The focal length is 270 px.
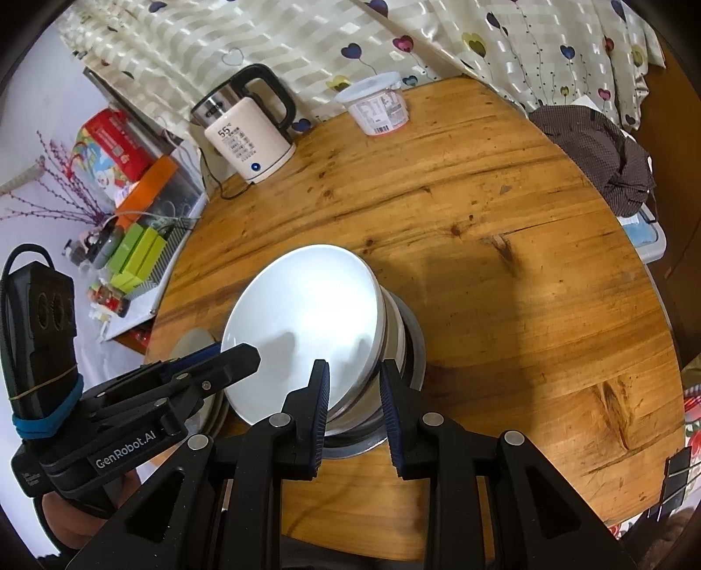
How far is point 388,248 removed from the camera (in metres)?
0.26

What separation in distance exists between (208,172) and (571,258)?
2.595 ft

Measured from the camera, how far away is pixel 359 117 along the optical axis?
371mm

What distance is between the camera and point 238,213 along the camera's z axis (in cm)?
50.0

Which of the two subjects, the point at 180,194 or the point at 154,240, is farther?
the point at 180,194

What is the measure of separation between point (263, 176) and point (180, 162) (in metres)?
0.46

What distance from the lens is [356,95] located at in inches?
12.75

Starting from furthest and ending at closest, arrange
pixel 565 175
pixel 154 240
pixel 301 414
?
pixel 154 240 → pixel 565 175 → pixel 301 414

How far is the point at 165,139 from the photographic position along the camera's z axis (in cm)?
63.4

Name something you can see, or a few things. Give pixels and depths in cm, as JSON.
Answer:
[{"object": "stacked bowls", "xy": [396, 346], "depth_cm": 14.0}]

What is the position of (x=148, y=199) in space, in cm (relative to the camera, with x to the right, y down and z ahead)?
(-60.0, -29.2, 59.9)

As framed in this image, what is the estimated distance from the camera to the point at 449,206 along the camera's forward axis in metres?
0.25

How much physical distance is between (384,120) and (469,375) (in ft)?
1.28

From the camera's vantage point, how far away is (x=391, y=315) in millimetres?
144

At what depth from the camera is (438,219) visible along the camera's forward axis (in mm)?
250

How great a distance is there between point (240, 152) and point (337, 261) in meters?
0.48

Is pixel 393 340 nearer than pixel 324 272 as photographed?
Yes

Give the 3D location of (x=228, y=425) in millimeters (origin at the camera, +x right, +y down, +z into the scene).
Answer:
(-131, 139, 246)
